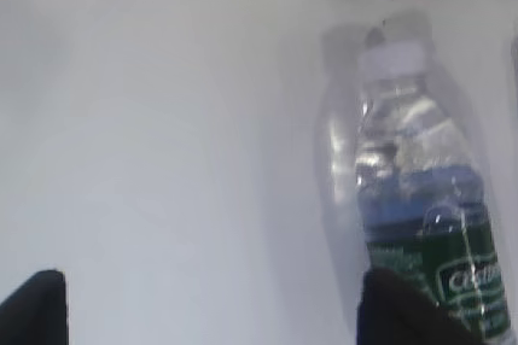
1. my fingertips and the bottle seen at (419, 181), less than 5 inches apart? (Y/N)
N
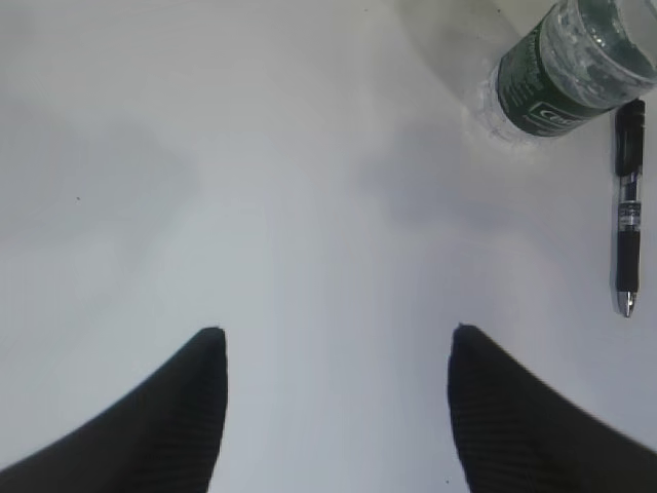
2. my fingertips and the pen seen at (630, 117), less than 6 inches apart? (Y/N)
N
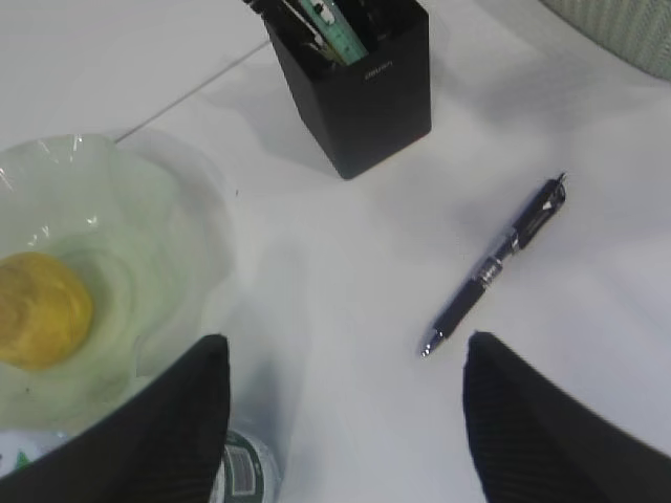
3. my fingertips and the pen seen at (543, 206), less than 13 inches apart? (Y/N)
Y
